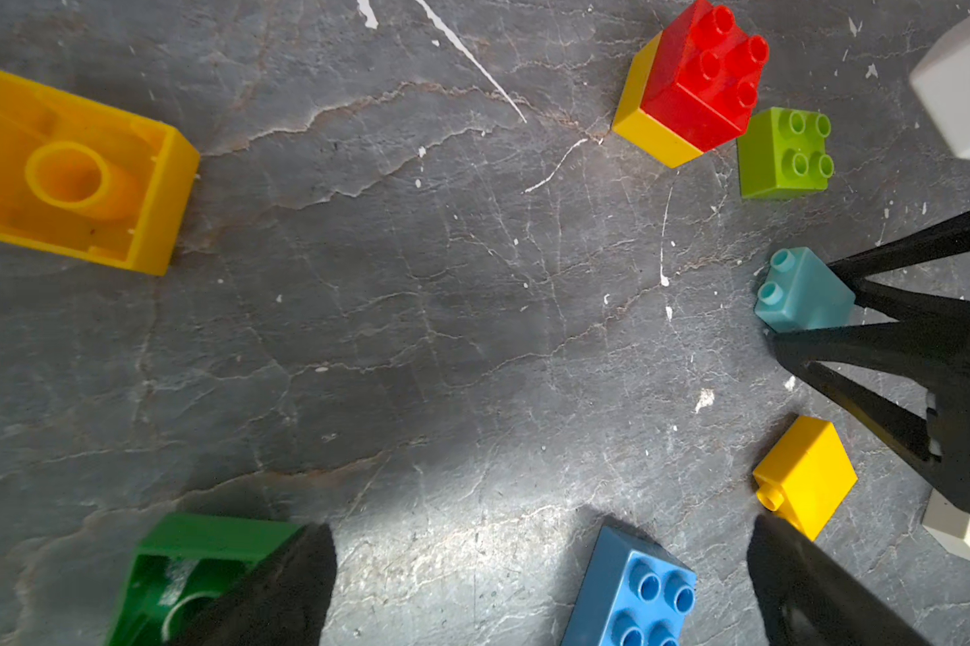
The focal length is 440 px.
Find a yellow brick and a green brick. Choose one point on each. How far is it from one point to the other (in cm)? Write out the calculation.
Yellow brick: at (806, 476), depth ≈ 18.6 cm
Green brick: at (784, 161), depth ≈ 18.1 cm
Difference in the image plane ≈ 12.4 cm
Depth difference = 18.6 - 18.1 = 0.5 cm
Distance = sqrt(difference in the image plane^2 + depth difference^2) = sqrt(12.4^2 + 0.5^2) = 12.4 cm
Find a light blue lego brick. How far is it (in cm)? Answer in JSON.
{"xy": [621, 641], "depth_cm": 13.9}
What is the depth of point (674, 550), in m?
0.18
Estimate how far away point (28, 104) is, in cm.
9.0
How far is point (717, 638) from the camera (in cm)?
18.4
